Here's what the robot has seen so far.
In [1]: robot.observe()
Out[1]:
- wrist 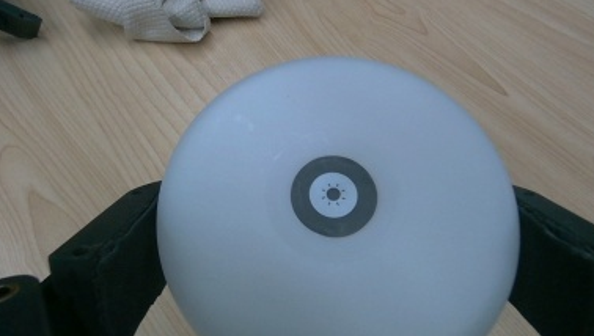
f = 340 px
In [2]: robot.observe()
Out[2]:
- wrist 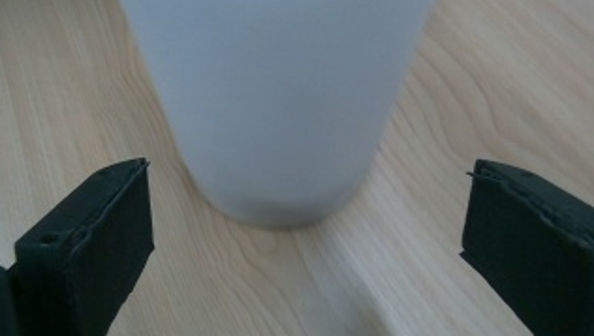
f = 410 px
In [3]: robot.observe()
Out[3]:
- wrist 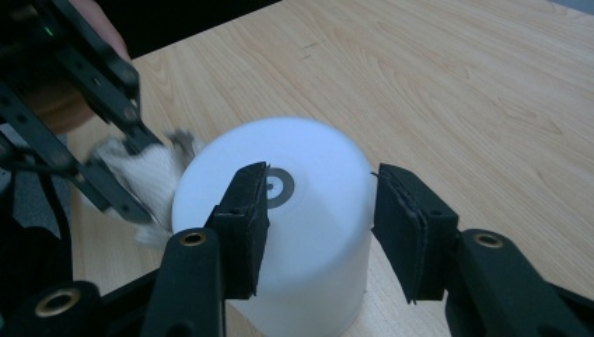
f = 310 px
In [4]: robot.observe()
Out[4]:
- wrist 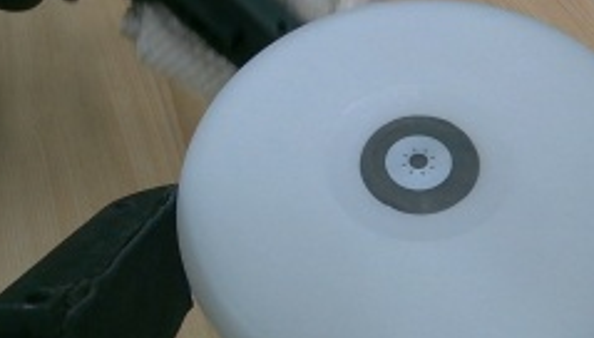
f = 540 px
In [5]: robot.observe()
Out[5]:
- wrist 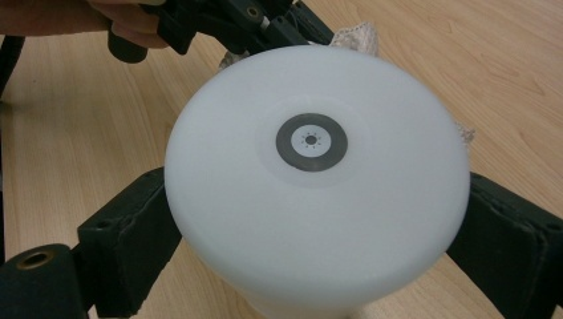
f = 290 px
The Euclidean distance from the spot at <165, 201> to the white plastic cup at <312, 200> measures 4.0 cm.
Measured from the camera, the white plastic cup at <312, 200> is 6.0 cm away.
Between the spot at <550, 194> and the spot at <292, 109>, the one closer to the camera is the spot at <292, 109>.
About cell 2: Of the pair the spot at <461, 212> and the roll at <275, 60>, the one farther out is the spot at <461, 212>.
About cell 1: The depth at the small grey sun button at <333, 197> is 6.7 cm.
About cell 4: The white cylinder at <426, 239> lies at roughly 6.7 cm from the camera.
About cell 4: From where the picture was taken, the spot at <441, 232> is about 6.7 cm away.
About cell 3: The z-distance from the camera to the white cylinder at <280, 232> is 9.4 cm.
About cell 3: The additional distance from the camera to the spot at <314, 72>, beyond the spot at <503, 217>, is 14.2 cm.
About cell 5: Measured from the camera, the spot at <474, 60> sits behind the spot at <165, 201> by 18.7 cm.
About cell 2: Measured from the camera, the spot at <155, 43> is 9.2 cm away.
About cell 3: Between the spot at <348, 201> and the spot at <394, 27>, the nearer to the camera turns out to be the spot at <348, 201>.
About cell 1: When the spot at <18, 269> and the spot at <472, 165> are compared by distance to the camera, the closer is the spot at <472, 165>.
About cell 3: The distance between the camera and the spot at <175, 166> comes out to 15.3 cm.
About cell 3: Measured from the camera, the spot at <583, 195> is 22.3 cm away.
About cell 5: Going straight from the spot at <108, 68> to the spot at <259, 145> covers 28.7 cm.
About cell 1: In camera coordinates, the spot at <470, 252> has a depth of 6.5 cm.
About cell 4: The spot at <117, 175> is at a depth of 25.5 cm.
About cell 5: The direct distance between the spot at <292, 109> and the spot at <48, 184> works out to 23.3 cm.
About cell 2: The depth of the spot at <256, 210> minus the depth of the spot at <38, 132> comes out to -3.7 cm.
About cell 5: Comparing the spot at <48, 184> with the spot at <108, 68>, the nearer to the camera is the spot at <48, 184>.
